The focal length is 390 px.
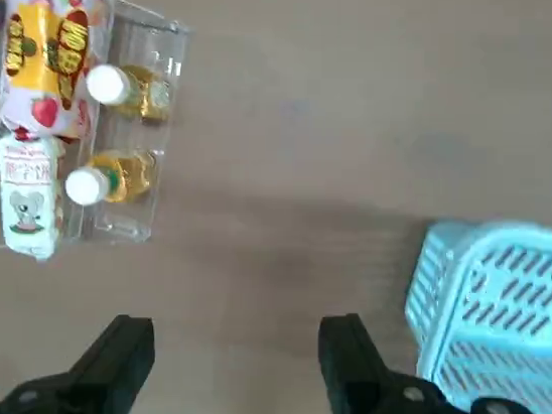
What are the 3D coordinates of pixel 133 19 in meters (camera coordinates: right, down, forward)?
(-0.201, -0.264, 0.534)

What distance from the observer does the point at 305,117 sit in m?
0.563

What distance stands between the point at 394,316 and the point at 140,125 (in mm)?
489

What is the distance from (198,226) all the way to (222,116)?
0.169 metres

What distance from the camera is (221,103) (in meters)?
0.559

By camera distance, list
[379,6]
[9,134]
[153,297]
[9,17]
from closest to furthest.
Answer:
[9,17] < [9,134] < [379,6] < [153,297]

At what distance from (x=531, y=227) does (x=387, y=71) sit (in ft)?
0.909

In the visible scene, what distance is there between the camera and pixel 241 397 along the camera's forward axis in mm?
650

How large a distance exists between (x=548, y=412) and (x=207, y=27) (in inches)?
25.96

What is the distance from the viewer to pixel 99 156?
478 mm

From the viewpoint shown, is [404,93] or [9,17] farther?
[404,93]

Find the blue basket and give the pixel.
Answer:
(503, 308)

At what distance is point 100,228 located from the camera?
58.8 centimetres

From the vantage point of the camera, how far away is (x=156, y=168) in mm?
577

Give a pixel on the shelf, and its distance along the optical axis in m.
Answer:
(79, 171), 0.415 m

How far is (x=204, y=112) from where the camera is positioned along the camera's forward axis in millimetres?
561

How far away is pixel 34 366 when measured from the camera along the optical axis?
63.8 cm

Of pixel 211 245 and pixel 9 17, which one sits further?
pixel 211 245

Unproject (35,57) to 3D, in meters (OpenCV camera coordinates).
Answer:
(-0.241, -0.150, 0.378)
